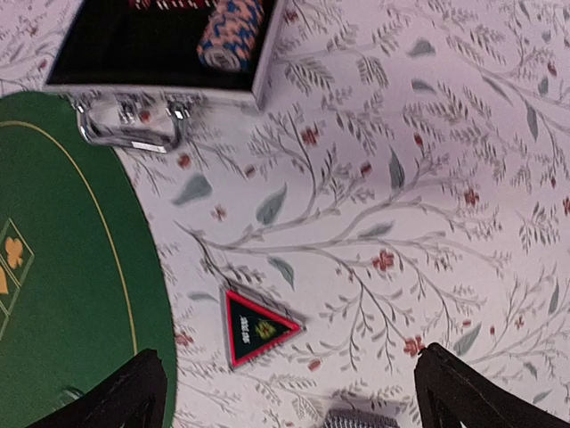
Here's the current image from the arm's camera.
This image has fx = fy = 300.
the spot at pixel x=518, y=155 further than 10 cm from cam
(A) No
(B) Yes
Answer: B
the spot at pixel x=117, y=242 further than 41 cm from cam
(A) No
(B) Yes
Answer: A
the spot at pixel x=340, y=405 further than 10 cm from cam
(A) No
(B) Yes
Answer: B
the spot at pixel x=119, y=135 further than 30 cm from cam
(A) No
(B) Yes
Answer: A
